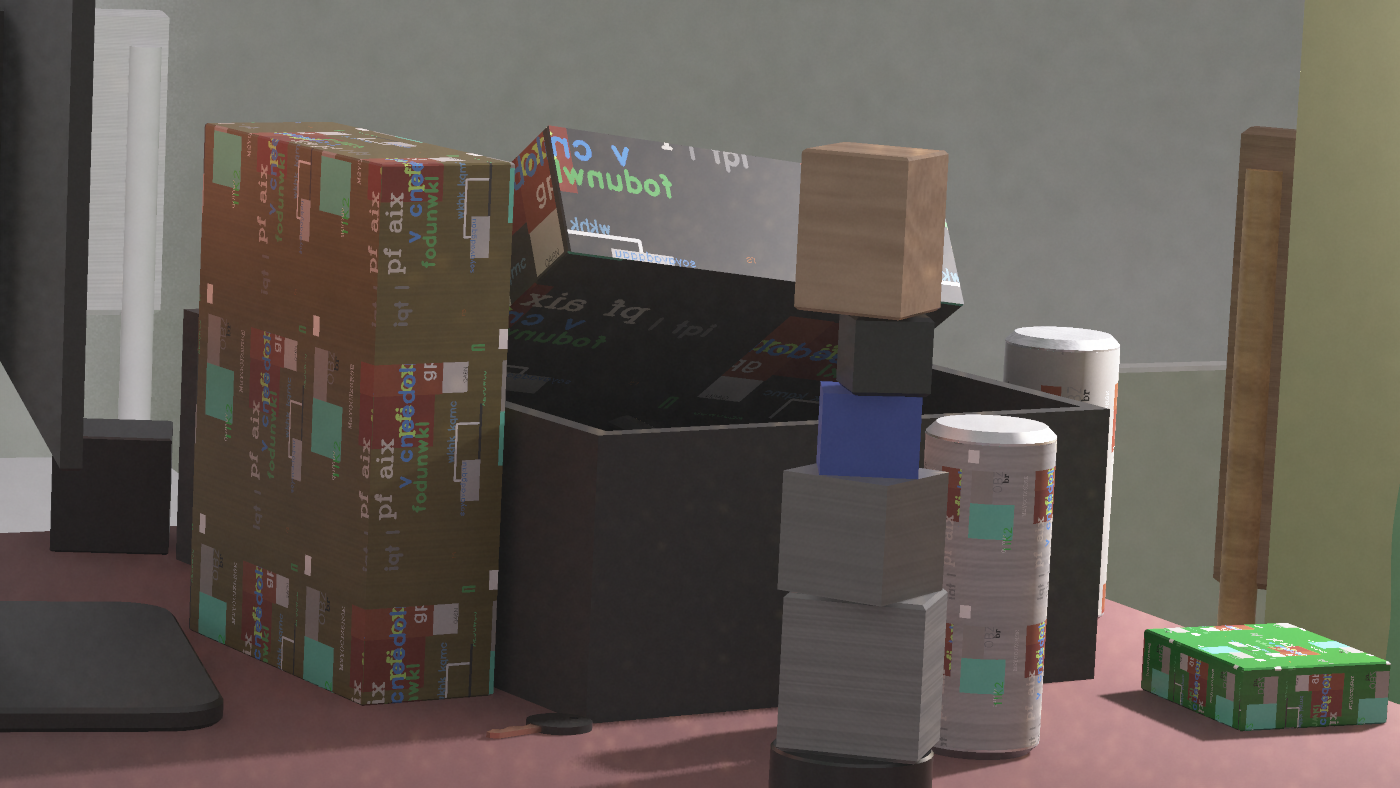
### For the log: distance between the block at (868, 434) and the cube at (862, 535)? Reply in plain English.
About 0.03 metres apart.

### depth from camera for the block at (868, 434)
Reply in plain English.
About 1.63 metres from the camera.

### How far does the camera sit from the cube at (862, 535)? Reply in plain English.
That's 1.63 metres.

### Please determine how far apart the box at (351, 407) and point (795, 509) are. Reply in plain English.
Just about 0.40 metres.

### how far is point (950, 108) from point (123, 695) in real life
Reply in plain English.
Straight line: 3.00 metres.

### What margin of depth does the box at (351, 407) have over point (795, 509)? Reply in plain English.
Approximately 0.36 metres.

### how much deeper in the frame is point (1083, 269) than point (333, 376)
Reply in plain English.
2.95 metres.

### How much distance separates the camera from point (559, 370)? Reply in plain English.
2.15 metres.

